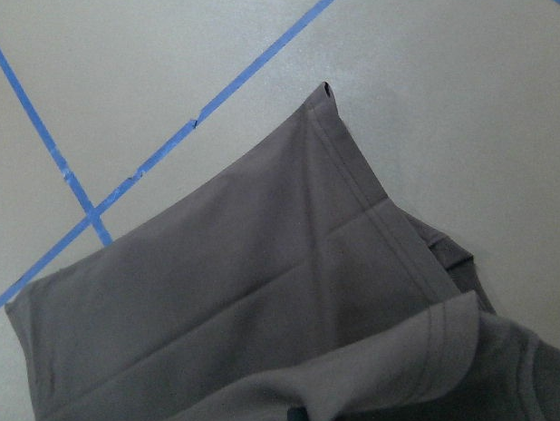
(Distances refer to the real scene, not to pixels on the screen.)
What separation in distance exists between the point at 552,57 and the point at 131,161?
0.347 metres

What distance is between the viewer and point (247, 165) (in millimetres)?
344

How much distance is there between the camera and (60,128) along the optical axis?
1.390ft

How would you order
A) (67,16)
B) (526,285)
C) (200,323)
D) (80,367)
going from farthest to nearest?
(67,16) > (80,367) > (200,323) > (526,285)

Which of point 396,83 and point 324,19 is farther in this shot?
point 324,19

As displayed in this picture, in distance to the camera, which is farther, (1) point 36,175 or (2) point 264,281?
(1) point 36,175

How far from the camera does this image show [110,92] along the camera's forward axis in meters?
0.416

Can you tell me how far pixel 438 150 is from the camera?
0.994ft

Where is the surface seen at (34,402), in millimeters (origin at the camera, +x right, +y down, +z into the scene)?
(-204, 159, 348)

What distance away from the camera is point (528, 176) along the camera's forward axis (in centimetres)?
28.0

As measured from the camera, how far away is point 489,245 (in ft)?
0.907

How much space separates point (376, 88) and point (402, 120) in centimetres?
3.5

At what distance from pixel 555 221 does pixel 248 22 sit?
0.979ft

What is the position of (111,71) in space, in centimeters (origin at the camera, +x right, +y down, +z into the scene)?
(-17.2, -14.1, 42.4)

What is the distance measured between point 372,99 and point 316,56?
0.214 ft

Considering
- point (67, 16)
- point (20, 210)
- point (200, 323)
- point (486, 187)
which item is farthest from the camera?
point (67, 16)

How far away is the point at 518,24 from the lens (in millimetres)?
308

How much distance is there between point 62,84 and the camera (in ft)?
1.445

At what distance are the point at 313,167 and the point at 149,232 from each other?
0.493 feet

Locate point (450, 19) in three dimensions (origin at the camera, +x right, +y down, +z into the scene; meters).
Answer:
(0.134, -0.149, 0.326)

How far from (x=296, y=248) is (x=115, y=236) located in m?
0.167

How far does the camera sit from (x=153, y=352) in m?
0.327

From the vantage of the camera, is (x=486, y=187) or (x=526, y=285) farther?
(x=486, y=187)
